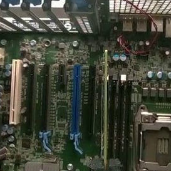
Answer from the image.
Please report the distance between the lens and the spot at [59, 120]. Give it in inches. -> 13.3 inches
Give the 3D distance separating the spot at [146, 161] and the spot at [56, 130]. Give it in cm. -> 12.5 centimetres
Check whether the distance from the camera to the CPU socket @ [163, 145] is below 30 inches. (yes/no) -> yes
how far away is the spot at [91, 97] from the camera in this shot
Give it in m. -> 0.330 metres
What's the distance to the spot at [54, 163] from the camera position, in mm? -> 336 millimetres
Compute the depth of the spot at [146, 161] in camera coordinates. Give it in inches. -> 12.8 inches
